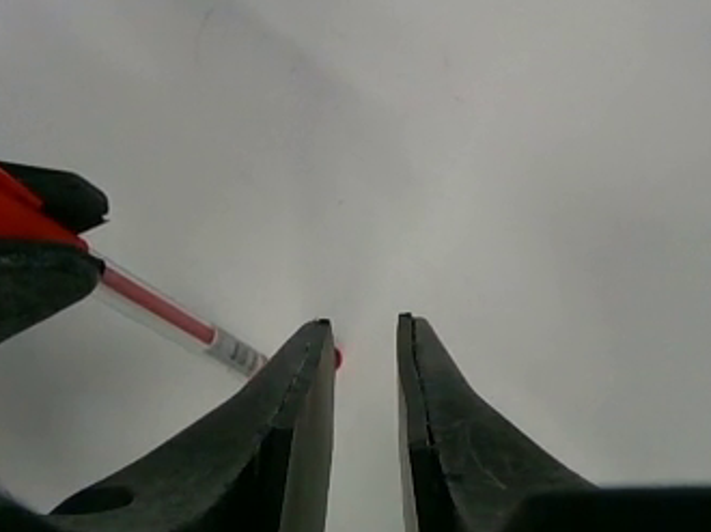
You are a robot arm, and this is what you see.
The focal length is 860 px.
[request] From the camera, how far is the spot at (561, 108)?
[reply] The camera is 238 millimeters from the spot at (561, 108).
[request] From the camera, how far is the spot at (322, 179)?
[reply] The camera is 279 millimeters from the spot at (322, 179).
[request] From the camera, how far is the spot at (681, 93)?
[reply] The camera is 221 millimeters from the spot at (681, 93).
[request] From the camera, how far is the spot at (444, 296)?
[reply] The camera is 247 millimeters from the spot at (444, 296).
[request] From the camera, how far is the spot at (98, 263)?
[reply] The camera is 178 millimeters from the spot at (98, 263).
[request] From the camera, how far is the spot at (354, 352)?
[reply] The camera is 260 millimeters from the spot at (354, 352).
